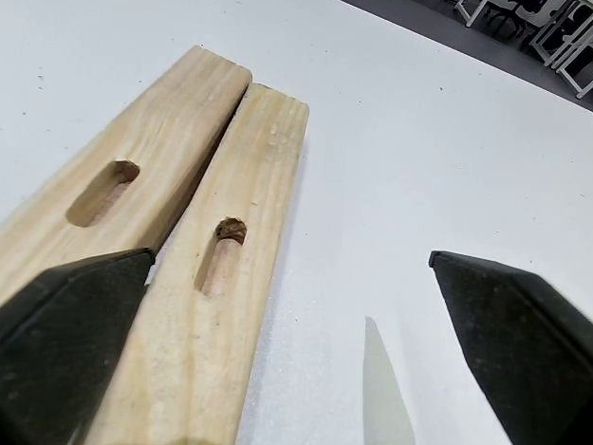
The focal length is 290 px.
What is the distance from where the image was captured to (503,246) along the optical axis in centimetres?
18.0

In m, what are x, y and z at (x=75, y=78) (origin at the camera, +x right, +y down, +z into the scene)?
(-0.111, -0.072, 0.147)

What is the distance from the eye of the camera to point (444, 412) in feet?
0.347

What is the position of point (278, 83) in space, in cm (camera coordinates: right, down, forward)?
(-1.3, -9.5, 20.5)

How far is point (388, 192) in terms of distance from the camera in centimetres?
17.5

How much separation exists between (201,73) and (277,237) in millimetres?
104

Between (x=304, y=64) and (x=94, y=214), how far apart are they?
0.643ft

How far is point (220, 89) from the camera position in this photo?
0.497ft

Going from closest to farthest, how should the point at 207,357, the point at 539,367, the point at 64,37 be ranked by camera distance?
1. the point at 539,367
2. the point at 207,357
3. the point at 64,37

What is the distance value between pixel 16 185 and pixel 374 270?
0.147 metres

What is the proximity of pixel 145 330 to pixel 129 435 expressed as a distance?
24 millimetres

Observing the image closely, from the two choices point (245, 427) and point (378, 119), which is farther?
point (378, 119)

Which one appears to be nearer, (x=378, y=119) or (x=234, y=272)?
(x=234, y=272)

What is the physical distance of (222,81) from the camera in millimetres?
156

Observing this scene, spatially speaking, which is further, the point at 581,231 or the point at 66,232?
the point at 581,231

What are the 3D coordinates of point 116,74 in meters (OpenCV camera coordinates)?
(-0.096, -0.079, 0.158)

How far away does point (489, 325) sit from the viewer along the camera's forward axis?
0.070m

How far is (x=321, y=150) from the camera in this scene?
0.586 feet

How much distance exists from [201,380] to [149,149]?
0.088m

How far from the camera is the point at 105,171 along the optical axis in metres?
0.105

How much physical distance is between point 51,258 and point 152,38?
16.5cm

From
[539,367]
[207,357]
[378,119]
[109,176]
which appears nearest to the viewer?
[539,367]

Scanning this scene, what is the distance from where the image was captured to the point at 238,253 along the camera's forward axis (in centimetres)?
9.9
